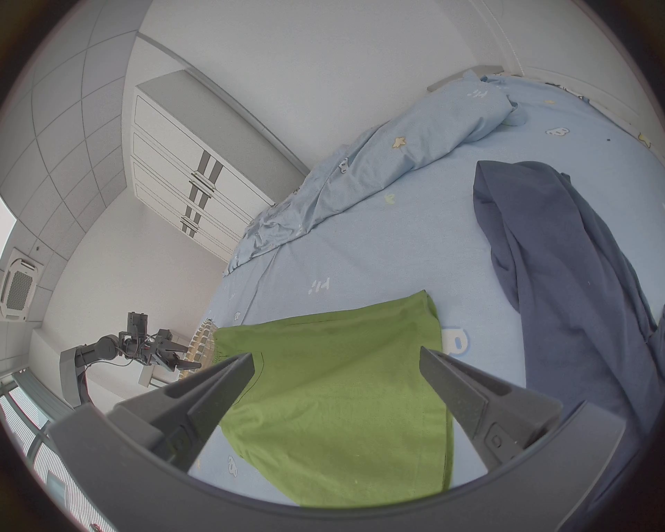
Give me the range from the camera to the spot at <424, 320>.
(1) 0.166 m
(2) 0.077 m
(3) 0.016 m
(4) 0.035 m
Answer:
(1)
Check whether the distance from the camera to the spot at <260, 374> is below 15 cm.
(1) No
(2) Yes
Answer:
(1)
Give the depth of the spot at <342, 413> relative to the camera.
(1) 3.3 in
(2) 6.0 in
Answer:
(2)
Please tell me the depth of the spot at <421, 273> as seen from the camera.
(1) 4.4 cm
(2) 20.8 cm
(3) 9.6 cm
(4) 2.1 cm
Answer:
(2)
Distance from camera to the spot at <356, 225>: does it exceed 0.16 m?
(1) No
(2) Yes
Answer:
(2)
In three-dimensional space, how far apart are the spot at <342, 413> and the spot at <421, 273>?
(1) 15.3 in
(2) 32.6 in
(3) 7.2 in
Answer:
(3)
